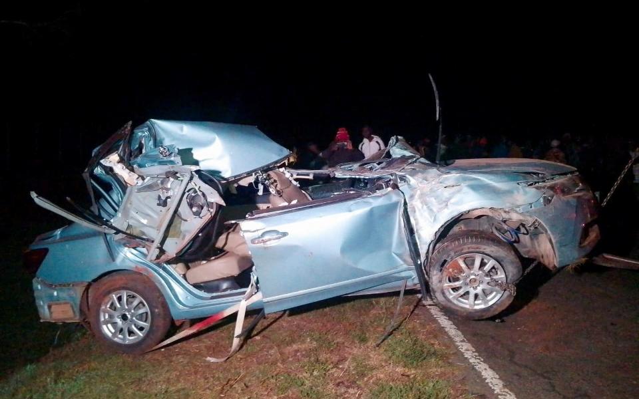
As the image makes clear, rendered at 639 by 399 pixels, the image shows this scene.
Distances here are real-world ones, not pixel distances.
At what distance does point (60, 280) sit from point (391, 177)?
332cm

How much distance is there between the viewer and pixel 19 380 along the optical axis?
4.44 meters

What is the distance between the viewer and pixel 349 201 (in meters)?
4.55

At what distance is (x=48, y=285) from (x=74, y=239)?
0.52 metres

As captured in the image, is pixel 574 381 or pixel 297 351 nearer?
pixel 574 381

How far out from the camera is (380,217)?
14.9ft

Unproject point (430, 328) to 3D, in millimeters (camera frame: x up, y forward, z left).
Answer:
(-1250, 4891, -1076)

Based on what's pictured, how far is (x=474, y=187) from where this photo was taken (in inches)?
186

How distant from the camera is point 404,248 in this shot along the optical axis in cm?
466

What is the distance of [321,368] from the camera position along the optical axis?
4.27m

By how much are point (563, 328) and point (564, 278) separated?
145cm

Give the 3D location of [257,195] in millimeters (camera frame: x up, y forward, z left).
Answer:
(42, 5750, 706)

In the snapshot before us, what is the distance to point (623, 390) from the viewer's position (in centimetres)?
365

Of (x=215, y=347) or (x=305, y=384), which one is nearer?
(x=305, y=384)

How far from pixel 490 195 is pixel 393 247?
102 centimetres

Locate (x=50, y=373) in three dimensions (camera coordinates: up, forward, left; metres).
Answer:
(-1.56, 4.53, 2.41)

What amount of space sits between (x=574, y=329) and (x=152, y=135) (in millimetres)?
4390

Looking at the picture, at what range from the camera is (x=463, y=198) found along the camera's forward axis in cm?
469

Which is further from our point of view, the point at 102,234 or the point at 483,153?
the point at 483,153

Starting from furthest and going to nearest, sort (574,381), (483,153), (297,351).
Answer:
(483,153), (297,351), (574,381)

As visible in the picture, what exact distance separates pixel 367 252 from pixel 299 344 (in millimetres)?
1097

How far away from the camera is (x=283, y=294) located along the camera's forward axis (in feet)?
14.6

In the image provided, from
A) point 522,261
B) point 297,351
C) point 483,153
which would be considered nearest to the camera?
point 297,351
